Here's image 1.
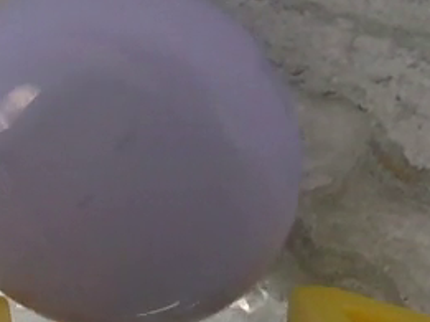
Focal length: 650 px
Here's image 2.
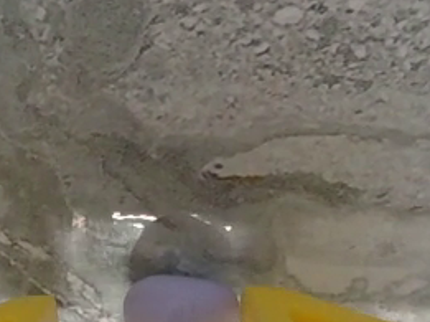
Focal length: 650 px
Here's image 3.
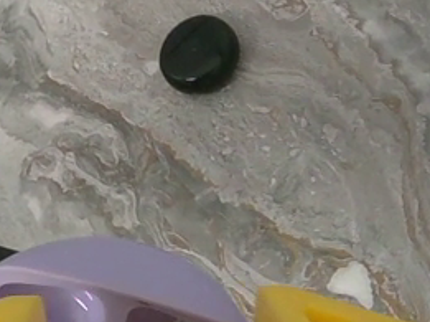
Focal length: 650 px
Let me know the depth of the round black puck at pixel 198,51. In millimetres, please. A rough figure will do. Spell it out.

Three hundred sixty-nine millimetres

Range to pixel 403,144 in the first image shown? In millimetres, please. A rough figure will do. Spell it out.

Ninety-seven millimetres

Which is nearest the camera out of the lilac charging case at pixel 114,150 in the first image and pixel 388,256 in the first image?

The lilac charging case at pixel 114,150 in the first image

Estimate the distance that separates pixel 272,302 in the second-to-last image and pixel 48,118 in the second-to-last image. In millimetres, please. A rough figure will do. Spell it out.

Thirty-nine millimetres

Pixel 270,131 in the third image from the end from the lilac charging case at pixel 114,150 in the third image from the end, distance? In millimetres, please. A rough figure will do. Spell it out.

Nineteen millimetres

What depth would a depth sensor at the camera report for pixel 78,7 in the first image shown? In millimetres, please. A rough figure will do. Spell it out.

Seventy-four millimetres

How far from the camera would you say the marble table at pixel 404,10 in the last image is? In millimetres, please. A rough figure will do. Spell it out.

Three hundred forty-eight millimetres

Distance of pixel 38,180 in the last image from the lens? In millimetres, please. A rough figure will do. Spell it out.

Four hundred thirteen millimetres

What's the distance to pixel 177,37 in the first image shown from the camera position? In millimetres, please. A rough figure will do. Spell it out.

Seventy-five millimetres

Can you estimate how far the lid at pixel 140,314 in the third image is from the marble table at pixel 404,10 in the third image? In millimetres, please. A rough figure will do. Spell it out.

Two hundred eighty-nine millimetres

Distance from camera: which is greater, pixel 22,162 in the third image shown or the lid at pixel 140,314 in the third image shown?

Pixel 22,162 in the third image shown

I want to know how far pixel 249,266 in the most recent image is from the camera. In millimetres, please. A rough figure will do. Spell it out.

Three hundred thirty-six millimetres

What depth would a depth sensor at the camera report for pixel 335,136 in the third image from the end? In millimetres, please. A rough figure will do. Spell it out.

Ninety-seven millimetres

